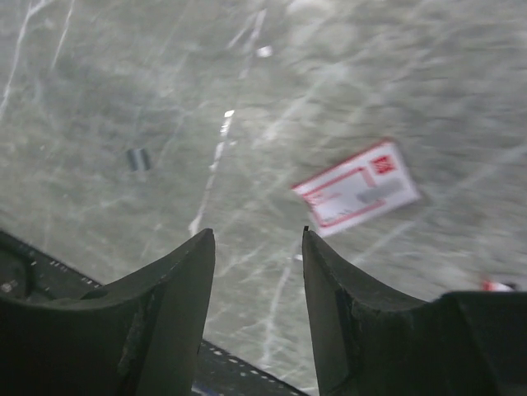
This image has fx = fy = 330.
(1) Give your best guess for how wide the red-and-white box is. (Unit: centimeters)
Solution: I'd estimate 4.0 cm.
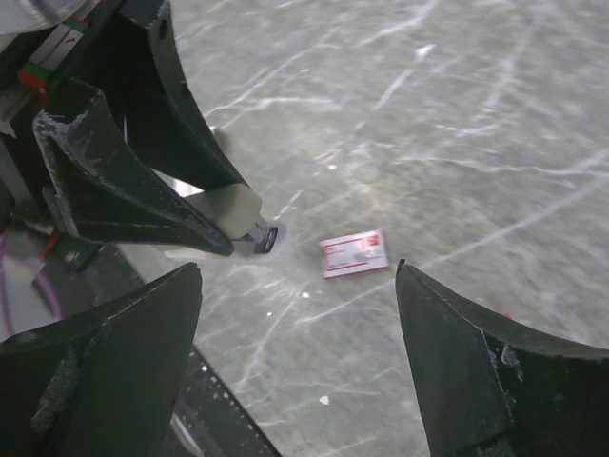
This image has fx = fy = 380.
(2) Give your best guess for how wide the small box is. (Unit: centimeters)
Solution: I'd estimate 3.8 cm.
